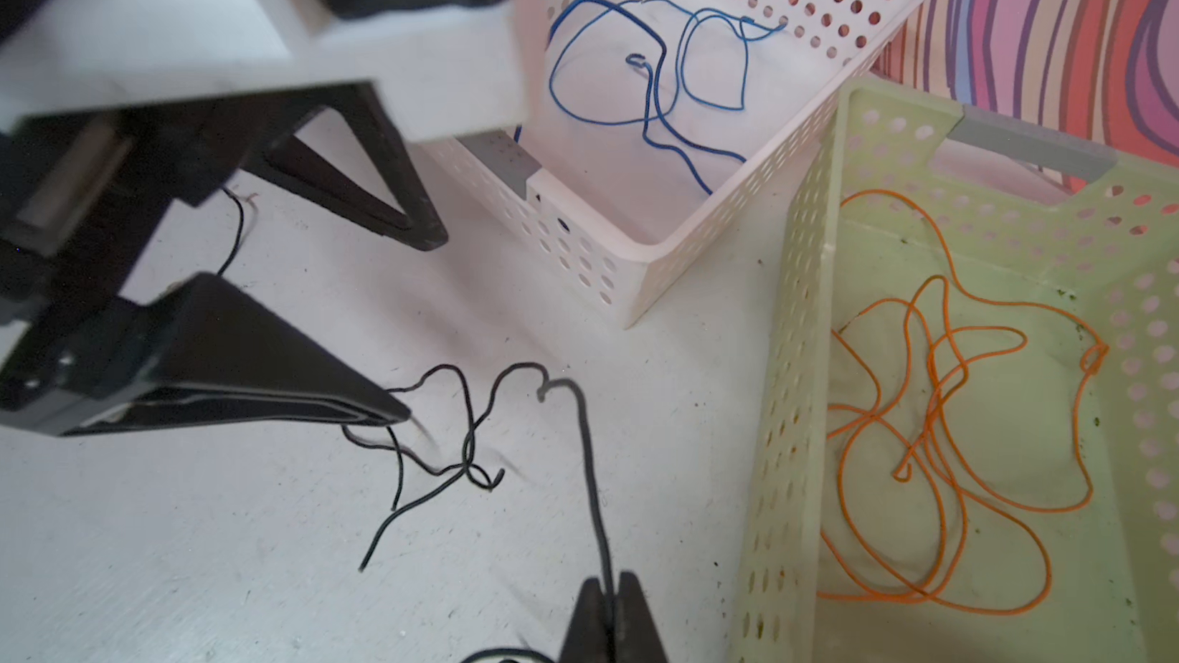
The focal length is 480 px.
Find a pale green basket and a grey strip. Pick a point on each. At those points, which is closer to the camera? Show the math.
Pale green basket: pixel (1163, 657), depth: about 21.5 cm
Grey strip: pixel (1010, 137), depth: about 25.3 cm
Depths: 21.5 < 25.3
Answer: pale green basket
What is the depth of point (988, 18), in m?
0.362
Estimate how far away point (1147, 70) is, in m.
0.324
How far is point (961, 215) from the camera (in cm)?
29.3
